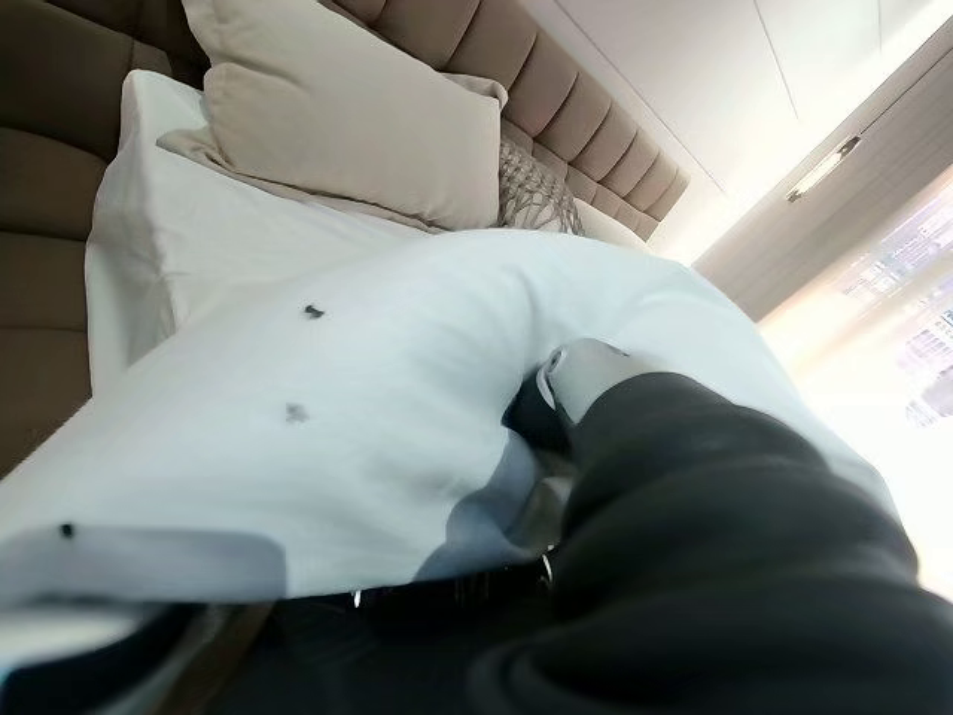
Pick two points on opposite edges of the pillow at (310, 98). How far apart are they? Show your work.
Physical size ~ 58.0 cm
Endpoints: (205, 74), (497, 141)
Apparent size = sqrt((497 - 205)**2 + (141 - 74)**2) = 300 px
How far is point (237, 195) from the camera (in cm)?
63.2
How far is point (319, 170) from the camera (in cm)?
73.2
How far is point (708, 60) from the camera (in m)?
1.52
